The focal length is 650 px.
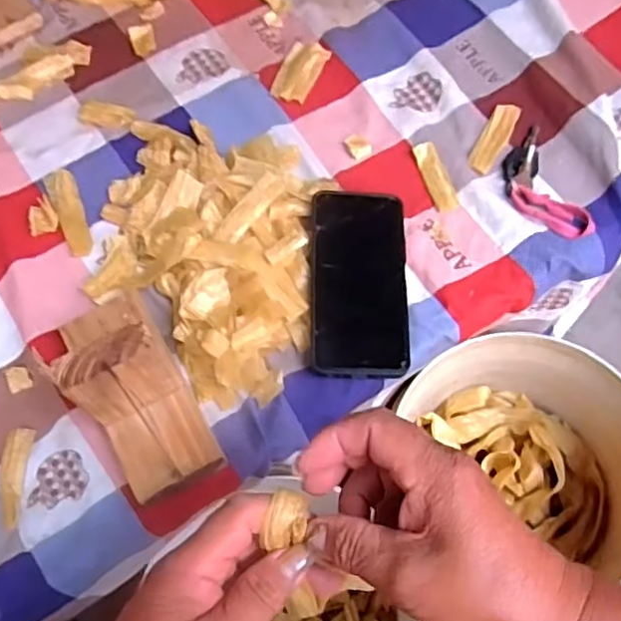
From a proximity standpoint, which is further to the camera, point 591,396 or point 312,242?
point 591,396

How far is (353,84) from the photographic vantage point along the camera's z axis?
636 mm

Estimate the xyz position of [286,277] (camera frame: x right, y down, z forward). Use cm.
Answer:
(-1.8, -2.5, 52.6)

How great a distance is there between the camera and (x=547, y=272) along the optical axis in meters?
0.534

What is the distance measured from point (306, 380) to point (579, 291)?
0.876 ft

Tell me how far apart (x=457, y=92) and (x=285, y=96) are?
0.158 metres

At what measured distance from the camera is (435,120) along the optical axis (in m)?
0.609

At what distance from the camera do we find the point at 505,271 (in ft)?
1.747

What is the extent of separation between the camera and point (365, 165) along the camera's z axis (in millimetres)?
594

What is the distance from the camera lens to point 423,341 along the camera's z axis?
510 millimetres

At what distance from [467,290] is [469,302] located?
11 millimetres

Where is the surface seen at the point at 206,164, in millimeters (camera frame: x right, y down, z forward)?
(-88, -122, 581)

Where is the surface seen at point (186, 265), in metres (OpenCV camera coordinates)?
(-0.098, -0.034, 0.531)

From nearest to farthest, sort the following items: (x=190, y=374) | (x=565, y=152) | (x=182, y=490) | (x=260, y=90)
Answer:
(x=182, y=490), (x=190, y=374), (x=565, y=152), (x=260, y=90)

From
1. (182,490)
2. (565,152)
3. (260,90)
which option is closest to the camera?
(182,490)

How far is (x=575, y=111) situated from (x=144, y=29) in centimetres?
41.8

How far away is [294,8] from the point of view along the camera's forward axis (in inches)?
26.95

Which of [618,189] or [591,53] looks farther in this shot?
[591,53]

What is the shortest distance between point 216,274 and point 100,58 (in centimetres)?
29.4

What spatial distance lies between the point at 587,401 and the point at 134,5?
0.620 meters

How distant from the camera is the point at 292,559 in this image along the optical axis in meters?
0.303

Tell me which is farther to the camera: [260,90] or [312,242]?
[260,90]

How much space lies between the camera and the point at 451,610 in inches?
9.91
